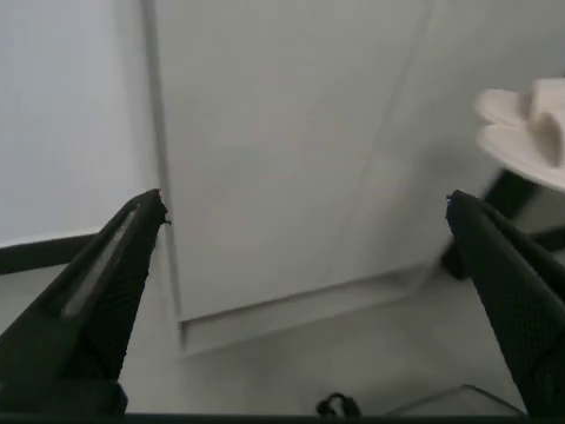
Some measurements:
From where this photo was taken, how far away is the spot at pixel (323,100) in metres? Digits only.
0.336
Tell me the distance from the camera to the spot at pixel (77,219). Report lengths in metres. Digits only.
0.616
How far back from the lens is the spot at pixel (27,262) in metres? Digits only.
0.620
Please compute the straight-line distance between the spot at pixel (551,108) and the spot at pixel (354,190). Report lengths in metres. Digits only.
0.221
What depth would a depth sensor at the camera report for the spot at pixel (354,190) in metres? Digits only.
0.447
